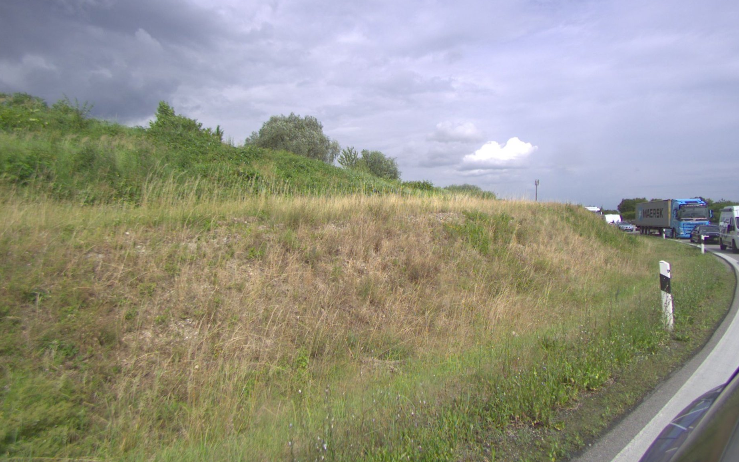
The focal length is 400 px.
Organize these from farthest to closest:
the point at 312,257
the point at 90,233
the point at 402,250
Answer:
the point at 402,250
the point at 312,257
the point at 90,233

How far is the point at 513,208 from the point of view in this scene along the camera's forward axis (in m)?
16.9

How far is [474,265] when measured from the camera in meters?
9.73

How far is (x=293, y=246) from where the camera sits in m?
7.15

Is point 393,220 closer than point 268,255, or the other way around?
point 268,255

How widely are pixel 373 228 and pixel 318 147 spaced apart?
2401 inches

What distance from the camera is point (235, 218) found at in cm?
800

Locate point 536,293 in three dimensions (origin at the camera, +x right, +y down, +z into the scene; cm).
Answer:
(405, 147, 966)

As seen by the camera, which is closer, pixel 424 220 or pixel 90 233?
pixel 90 233

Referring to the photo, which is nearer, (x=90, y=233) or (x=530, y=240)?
(x=90, y=233)

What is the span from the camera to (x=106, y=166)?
11539mm

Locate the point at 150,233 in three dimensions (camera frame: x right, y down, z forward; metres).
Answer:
(-3.44, 0.05, 6.19)

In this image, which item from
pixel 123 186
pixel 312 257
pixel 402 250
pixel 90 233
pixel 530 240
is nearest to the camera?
pixel 90 233

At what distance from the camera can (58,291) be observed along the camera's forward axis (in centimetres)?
461

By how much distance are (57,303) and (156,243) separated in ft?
5.46

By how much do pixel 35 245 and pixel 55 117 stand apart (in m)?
15.9

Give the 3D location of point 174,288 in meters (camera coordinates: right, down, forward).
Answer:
(-2.64, 0.75, 5.35)

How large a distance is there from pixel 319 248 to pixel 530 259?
7.07 m

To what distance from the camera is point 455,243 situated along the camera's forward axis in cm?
1037

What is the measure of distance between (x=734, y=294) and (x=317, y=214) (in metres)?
9.53

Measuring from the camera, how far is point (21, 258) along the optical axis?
15.6ft

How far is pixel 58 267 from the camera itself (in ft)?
15.8

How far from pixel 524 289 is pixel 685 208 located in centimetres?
4054
